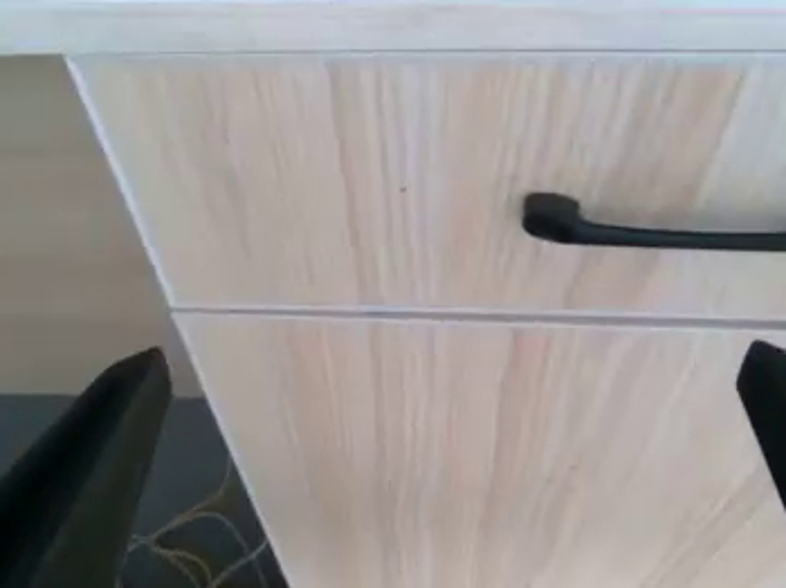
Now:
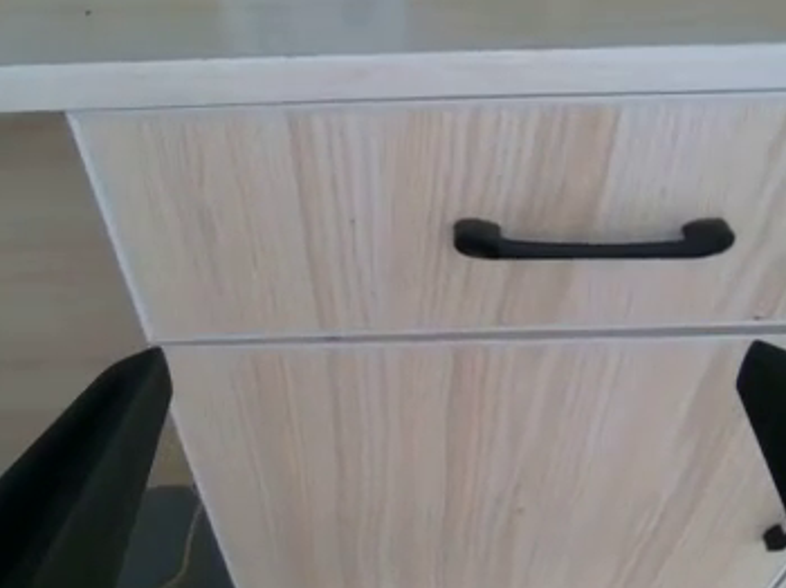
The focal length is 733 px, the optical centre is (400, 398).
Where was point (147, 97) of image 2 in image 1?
[156, 40]
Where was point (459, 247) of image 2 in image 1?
[527, 227]
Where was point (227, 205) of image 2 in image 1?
[256, 167]
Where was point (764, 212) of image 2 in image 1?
out of view
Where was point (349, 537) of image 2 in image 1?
[387, 501]
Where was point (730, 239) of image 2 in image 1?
out of view
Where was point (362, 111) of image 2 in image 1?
[420, 64]
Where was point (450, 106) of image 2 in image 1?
[530, 61]
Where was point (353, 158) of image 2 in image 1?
[407, 119]
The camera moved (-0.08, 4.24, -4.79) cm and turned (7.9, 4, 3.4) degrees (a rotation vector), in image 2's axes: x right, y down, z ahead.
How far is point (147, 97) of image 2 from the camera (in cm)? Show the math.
Same point in image 1: (156, 40)
Lens distortion: small
Corrected for the turn = (156, 40) rotated by (-7.9, -4, -3.4) degrees = (95, 166)
Disparity in y = 166 - 97 = 69 px
Pixels from centre = 166 - 398 = -232 px
Depth = (focal length * move down - pixels from centre * move ahead) / disparity = (733 * 4.24 - (-232) * (-4.79)) / 69 = (3107.92 - 1111.28) / 69 = 1996.64 / 69 = 28.9 cm
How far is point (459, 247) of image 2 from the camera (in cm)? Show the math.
Same point in image 1: (527, 227)
Lens distortion: small
Corrected for the turn = (527, 227) rotated by (-7.9, -4, -3.4) degrees = (465, 326)
Disparity in y = 326 - 247 = 79 px
Pixels from centre = 326 - 398 = -72 px
Depth = (focal length * move down - pixels from centre * move ahead) / disparity = (733 * 4.24 - (-72) * (-4.79)) / 79 = (3107.92 - 344.88) / 79 = 2763.04 / 79 = 35.0 cm
